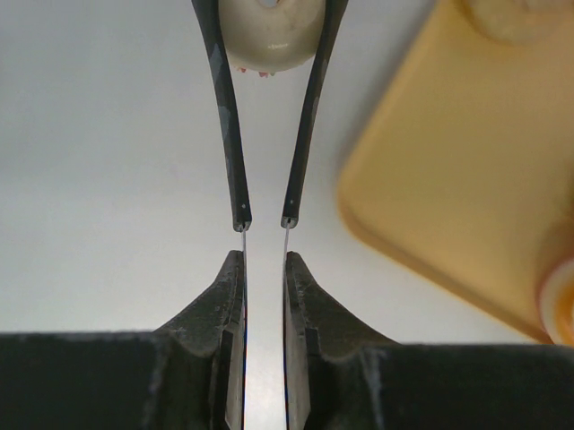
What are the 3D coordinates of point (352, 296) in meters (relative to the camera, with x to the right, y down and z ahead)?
(0.043, 0.054, 0.258)

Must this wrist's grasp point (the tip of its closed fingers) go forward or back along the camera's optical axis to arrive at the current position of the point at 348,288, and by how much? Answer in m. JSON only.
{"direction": "forward", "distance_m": 0.108}

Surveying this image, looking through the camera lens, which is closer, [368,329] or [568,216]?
[368,329]

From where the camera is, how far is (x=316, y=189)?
0.254m

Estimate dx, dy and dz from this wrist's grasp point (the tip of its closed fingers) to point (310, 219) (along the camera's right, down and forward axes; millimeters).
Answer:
(23, -14, 105)

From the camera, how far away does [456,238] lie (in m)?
0.258

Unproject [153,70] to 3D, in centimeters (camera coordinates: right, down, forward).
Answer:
(-8.6, -9.4, 24.6)

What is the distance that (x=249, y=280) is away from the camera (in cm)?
25.4

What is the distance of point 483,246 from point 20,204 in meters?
0.306

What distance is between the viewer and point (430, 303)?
0.261 m

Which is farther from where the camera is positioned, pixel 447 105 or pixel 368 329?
pixel 447 105

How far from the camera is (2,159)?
0.242m

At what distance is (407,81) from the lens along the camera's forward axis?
0.252 meters

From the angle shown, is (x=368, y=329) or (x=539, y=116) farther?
(x=539, y=116)

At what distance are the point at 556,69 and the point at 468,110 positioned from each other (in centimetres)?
6.5

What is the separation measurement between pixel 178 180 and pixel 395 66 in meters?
0.160

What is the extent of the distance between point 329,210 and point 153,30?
162mm

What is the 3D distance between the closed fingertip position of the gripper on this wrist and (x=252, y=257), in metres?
0.106

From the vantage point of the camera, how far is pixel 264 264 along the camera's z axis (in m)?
0.254

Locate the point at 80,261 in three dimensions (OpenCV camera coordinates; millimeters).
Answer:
(-136, 30, 248)

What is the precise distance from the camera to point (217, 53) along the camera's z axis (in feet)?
0.450

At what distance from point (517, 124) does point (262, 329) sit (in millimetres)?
216

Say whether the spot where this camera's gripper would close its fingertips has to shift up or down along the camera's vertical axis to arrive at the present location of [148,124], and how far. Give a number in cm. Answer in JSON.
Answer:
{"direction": "up", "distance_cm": 7.5}

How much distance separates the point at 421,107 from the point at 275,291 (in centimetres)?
15.3

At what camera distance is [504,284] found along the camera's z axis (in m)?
0.261
